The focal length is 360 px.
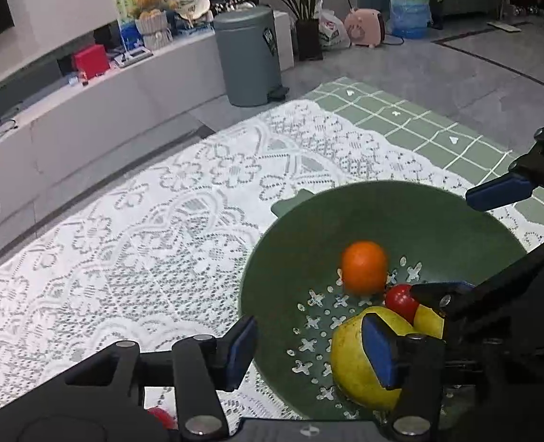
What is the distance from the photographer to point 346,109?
0.519m

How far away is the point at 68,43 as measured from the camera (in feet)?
4.197

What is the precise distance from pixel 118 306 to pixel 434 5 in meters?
2.627

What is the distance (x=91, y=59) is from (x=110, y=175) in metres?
0.525

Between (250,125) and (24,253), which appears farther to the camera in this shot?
(250,125)

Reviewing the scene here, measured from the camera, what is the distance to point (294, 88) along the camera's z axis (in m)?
1.563

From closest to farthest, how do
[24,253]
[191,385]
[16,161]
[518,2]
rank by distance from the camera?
[191,385], [24,253], [16,161], [518,2]

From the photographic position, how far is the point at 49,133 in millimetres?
1198

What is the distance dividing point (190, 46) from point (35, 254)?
1254mm

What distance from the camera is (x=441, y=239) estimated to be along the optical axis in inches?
10.47

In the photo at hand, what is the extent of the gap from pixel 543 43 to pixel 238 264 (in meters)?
3.198

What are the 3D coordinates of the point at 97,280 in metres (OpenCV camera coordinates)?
(-0.192, 0.062, 0.352)

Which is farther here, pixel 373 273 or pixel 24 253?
pixel 24 253

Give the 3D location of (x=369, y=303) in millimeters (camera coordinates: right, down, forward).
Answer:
(80, 69, 283)

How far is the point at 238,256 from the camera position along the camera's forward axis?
343 millimetres

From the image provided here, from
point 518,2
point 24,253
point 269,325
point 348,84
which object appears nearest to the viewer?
point 269,325

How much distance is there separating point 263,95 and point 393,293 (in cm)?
135.0

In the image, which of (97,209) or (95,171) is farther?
(95,171)

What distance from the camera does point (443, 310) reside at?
5.89 inches

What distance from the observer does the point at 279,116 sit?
53.0 cm

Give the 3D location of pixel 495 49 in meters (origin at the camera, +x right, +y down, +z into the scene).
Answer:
(1.448, -1.181, 1.824)

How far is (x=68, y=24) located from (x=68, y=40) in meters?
0.079

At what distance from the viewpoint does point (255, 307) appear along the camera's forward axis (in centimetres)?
22.3
